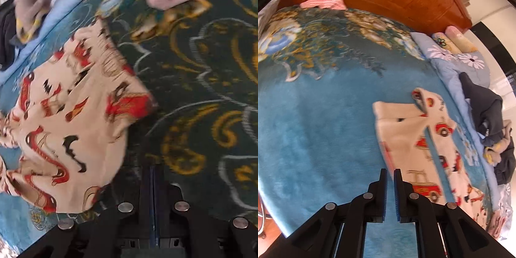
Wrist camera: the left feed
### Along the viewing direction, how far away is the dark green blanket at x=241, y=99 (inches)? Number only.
4.6

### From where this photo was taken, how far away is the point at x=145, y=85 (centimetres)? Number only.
17.6

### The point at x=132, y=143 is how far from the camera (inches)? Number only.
6.7

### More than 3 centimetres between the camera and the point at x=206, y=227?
Yes

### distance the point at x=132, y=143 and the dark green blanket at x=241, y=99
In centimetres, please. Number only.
10.0

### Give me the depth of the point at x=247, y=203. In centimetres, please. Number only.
10.1

